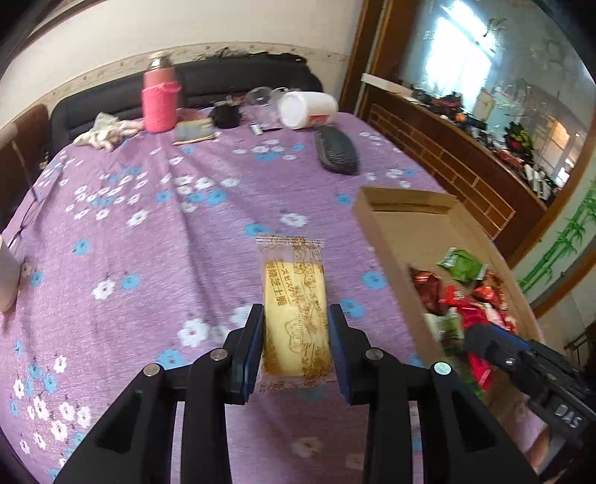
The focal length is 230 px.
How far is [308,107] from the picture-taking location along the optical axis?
1.293ft

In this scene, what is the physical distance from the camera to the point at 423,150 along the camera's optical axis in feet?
2.852

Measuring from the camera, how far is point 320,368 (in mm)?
102

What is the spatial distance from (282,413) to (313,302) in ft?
0.299

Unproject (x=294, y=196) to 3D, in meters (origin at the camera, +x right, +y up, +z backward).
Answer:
(-0.003, 0.069, -0.289)

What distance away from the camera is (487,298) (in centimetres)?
20.4

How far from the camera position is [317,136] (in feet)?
1.267

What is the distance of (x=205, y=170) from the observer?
29.8 centimetres

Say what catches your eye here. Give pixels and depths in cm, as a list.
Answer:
- yellow snack (296, 317): 11.6 cm

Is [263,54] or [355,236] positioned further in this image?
[263,54]

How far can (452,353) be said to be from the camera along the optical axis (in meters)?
0.164

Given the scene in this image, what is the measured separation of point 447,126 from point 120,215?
1.098 m

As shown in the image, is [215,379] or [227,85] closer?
[215,379]

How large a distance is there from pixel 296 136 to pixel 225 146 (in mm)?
147

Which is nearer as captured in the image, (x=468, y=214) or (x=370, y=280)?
(x=370, y=280)

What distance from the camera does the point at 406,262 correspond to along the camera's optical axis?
24.6 cm

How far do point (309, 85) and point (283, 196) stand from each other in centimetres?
136.9

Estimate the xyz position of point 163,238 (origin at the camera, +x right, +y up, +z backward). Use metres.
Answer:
(-0.139, 0.012, -0.212)
